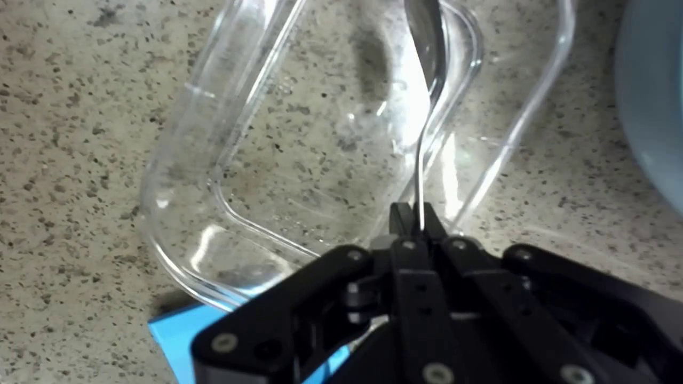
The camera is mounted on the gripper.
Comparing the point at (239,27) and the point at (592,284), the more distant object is the point at (239,27).
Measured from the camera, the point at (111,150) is 20.8 cm away.
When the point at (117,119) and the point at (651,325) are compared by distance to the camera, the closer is the point at (651,325).
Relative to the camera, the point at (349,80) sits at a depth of 21.0 cm.
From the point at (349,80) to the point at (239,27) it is 6.2 cm.
